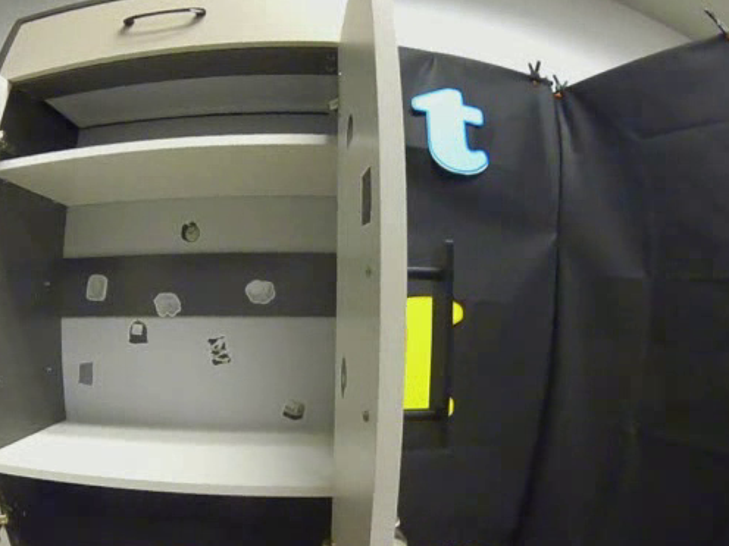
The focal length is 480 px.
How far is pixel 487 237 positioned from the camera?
3.460 ft

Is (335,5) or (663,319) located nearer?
(335,5)

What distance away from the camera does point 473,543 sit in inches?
36.30

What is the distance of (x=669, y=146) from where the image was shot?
0.920m

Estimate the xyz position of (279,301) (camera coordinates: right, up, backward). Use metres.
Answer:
(-0.135, -0.051, -0.742)

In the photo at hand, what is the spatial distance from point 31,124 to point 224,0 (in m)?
0.359

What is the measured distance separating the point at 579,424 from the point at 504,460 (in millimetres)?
206

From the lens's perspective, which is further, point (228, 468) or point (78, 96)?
point (78, 96)

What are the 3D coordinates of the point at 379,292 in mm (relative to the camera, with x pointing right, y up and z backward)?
(8, -11, -243)

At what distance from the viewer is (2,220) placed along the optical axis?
513 mm

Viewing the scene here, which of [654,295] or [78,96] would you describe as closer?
[78,96]

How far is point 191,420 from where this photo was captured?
2.256ft

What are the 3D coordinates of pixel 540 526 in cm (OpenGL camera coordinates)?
(45.9, -68.1, -94.6)

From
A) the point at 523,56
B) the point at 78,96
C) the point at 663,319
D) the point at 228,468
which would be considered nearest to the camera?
the point at 228,468

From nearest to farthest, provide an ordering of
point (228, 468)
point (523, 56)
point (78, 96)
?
point (228, 468)
point (78, 96)
point (523, 56)

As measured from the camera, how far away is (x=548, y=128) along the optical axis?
119.7 centimetres

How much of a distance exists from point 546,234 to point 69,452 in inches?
43.92

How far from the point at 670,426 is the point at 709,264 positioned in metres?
0.388

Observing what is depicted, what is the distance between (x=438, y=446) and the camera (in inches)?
36.22

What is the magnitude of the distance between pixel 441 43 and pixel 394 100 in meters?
1.172

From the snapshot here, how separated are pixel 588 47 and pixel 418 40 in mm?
620

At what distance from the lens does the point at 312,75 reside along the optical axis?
66.7cm

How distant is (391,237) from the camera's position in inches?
9.71
